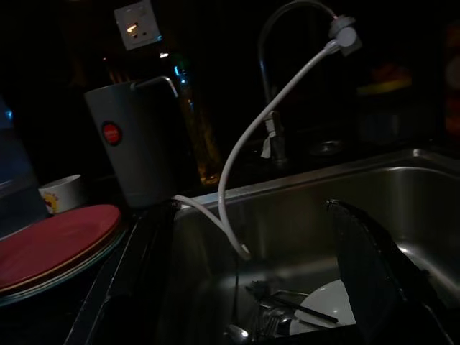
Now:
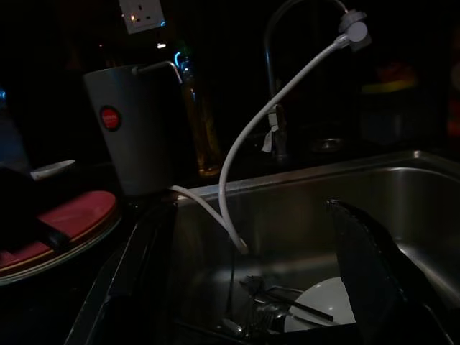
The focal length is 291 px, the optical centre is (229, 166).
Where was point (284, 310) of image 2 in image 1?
[289, 314]
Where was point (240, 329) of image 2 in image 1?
[246, 334]
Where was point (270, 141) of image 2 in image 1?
[269, 147]
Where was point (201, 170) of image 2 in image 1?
[203, 179]
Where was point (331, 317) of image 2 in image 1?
[336, 319]
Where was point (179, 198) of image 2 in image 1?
[182, 207]
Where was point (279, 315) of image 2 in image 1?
[284, 320]
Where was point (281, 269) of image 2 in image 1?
[285, 273]
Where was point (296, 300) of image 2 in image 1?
[301, 304]
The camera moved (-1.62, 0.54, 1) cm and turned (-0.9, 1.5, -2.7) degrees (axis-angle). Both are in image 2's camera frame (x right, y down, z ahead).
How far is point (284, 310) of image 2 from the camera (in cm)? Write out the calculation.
In image 1: (289, 314)
Lens distortion: small
Corrected for the turn = (289, 314) rotated by (0.9, -1.5, 2.7) degrees = (274, 310)
Disparity in x = 274 - 284 = -10 px
Pixels from centre = 274 - 229 = 45 px
Depth = (focal length * move right - pixels from centre * move ahead) / disparity = (291 * (-1.62) - 45 * 1) / (-10) = (-471.42 - 45) / (-10) = -516.42 / (-10) = 51.6 cm
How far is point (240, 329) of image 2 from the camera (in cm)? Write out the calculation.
In image 1: (246, 334)
Lens distortion: small
Corrected for the turn = (246, 334) rotated by (0.9, -1.5, 2.7) degrees = (231, 328)
Disparity in x = 231 - 240 = -9 px, too small to triangulate
Depth ~ 50.0 cm
